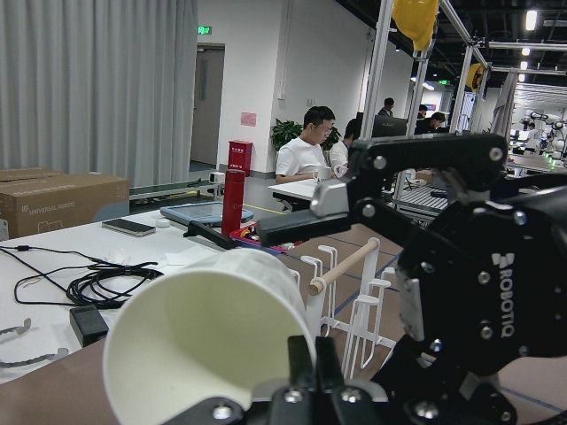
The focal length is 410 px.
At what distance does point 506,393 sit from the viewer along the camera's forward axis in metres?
0.60

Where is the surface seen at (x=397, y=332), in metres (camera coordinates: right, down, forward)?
(0.201, 0.213, 0.739)

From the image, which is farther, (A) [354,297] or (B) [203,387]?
(A) [354,297]

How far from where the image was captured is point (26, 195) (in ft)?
8.28

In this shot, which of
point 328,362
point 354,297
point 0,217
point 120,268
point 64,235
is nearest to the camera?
point 328,362

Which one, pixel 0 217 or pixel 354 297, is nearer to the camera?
pixel 354 297

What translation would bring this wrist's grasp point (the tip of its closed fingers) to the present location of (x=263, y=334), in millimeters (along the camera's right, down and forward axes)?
(-24, 7, 60)

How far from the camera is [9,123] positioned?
318.0 cm

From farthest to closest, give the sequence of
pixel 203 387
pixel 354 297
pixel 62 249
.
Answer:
pixel 62 249
pixel 354 297
pixel 203 387

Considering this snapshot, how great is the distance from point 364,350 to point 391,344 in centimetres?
4.9

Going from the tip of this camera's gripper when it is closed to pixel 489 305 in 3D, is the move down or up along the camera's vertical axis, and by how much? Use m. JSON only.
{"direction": "up", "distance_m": 0.019}

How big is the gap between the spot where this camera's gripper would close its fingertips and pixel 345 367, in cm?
48.2

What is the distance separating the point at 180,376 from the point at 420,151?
15.0 centimetres

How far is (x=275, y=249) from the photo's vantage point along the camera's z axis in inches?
48.33

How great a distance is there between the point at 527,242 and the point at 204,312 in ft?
0.51

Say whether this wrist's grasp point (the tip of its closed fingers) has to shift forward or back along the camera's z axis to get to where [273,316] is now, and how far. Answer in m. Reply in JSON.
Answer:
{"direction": "forward", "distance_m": 0.059}

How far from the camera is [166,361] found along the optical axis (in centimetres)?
19.6

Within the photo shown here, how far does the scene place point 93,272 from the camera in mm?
1000

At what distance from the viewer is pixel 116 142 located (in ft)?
13.10

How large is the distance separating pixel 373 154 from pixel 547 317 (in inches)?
3.97

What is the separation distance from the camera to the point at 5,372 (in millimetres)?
623

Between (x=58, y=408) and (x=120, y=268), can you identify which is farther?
(x=120, y=268)

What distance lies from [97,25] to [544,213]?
13.846ft

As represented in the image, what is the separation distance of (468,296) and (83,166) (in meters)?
4.13

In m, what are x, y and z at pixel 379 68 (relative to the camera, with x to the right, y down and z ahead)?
(0.288, -0.448, 1.263)

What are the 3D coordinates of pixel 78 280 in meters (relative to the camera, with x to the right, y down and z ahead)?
(-0.459, 0.146, 0.910)

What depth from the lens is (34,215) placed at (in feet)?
8.51
